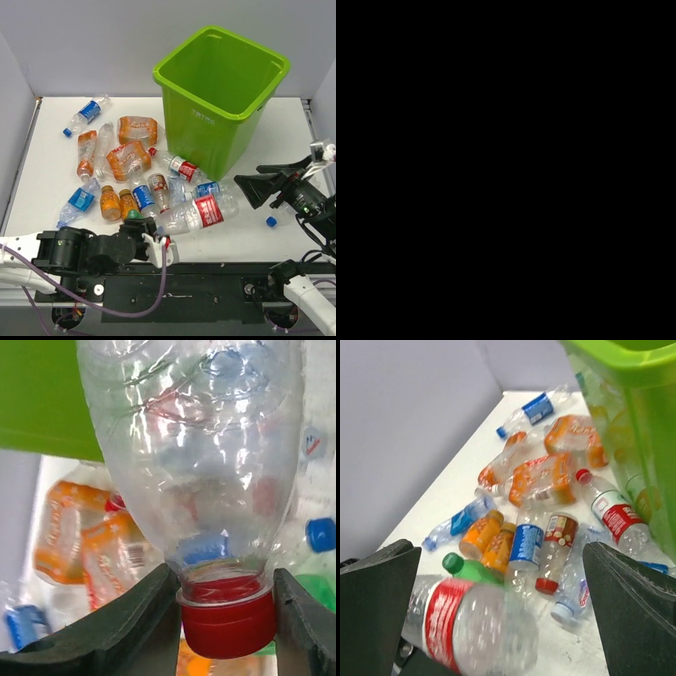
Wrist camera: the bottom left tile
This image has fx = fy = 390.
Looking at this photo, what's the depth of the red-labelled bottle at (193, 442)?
13.4 cm, roughly.
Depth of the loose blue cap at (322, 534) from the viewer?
Approximately 32.0 cm.
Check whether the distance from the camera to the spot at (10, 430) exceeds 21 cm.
yes
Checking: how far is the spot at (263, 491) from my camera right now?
It's about 13.5 cm away.
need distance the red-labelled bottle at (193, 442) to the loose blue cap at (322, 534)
22.7 cm
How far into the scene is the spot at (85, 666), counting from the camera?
6.4 cm, roughly.
